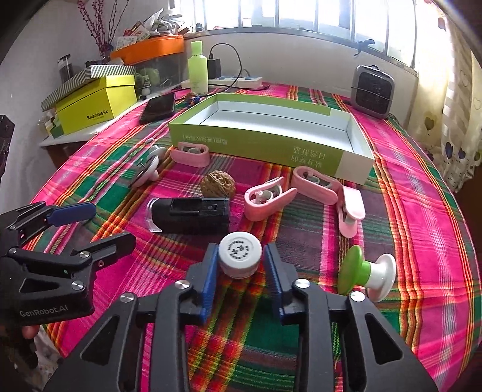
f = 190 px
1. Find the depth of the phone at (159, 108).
34 cm
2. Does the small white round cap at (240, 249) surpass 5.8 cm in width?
No
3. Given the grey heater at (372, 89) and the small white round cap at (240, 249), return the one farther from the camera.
The grey heater
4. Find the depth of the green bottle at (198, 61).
35 cm
